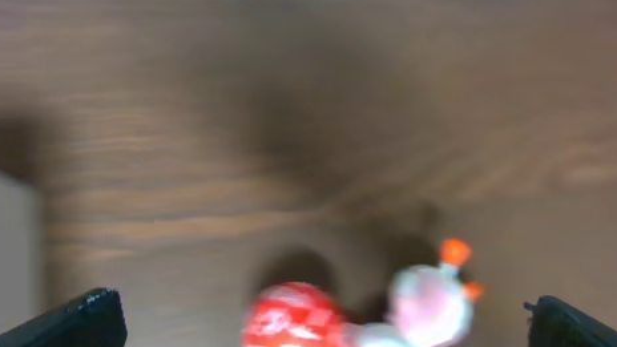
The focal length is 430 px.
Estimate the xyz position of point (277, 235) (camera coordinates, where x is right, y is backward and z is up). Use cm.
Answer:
(-2.4, -33.4, -4.8)

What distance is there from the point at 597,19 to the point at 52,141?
534 millimetres

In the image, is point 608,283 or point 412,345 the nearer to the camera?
point 412,345

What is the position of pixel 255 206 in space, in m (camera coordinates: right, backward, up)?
(-0.040, -0.337, -0.026)

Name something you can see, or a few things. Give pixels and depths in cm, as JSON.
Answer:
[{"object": "red ball", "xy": [293, 334], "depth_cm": 25.6}, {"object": "pink toy", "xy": [411, 330], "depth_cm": 28.6}]

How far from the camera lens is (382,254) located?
34.3 cm

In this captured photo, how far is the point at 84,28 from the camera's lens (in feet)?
1.149

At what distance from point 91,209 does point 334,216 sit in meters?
0.181

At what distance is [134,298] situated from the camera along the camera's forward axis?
306mm

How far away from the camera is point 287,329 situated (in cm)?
25.7

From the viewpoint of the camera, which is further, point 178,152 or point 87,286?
point 178,152

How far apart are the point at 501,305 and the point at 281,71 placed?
0.879 ft

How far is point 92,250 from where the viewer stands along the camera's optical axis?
0.310 metres

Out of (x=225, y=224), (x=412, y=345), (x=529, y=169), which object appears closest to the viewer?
(x=412, y=345)

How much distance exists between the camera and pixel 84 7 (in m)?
0.355

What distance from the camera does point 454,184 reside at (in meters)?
0.369

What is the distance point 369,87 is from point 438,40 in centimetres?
9.0

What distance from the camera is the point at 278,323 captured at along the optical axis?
0.260m
